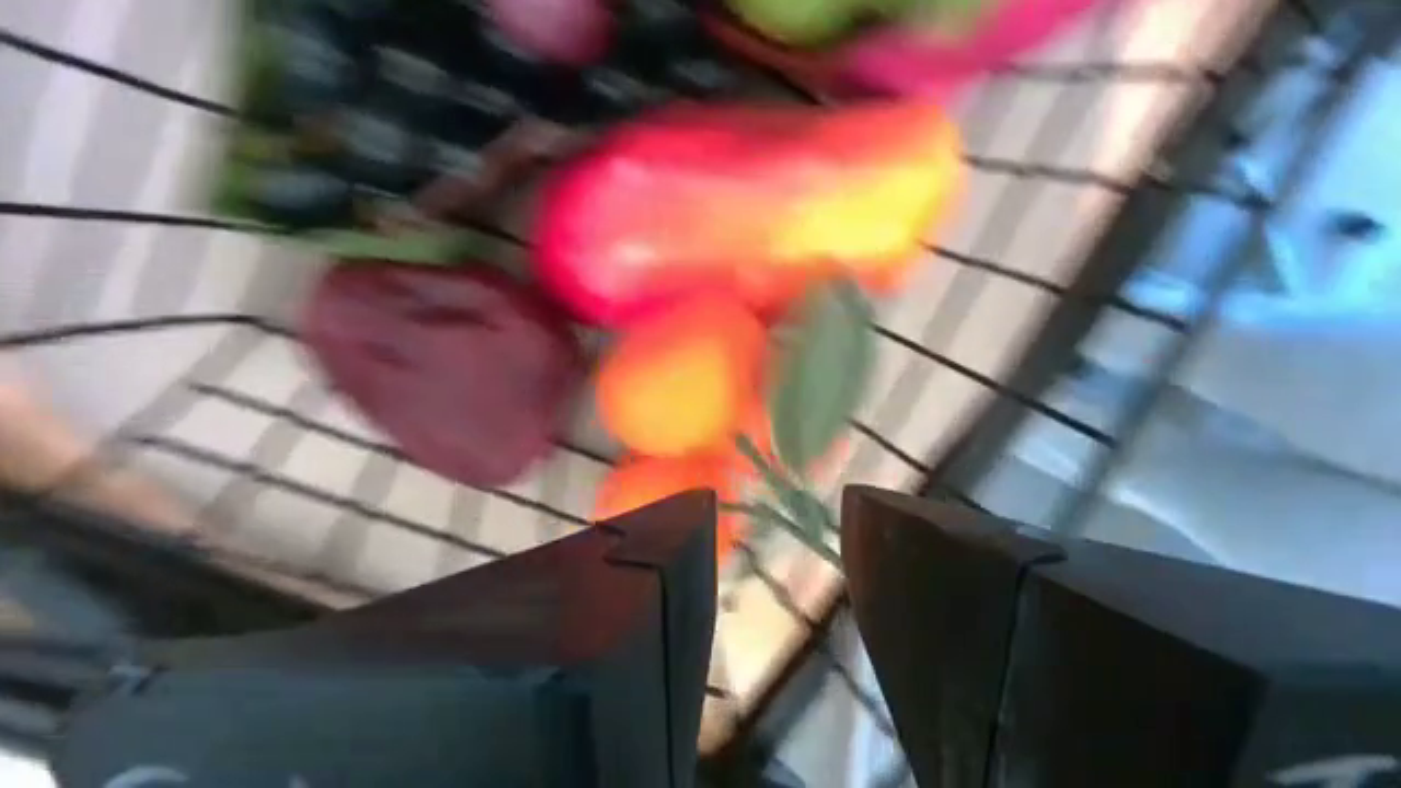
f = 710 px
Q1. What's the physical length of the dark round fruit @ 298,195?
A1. 2 centimetres

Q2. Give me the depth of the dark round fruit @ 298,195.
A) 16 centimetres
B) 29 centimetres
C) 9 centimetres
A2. A

